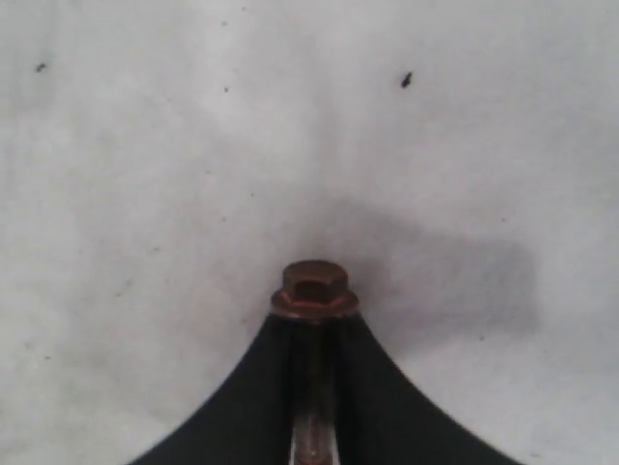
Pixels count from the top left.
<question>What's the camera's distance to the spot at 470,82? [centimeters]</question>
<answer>11.7 centimeters.</answer>
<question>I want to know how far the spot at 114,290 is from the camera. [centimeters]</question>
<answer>12.0 centimeters.</answer>
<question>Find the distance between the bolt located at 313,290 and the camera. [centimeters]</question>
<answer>10.9 centimeters.</answer>
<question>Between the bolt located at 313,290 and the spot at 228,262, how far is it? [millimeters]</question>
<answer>25 millimeters.</answer>
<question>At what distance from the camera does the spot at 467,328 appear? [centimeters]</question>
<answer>12.6 centimeters.</answer>
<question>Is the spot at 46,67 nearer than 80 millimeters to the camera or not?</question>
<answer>No.</answer>
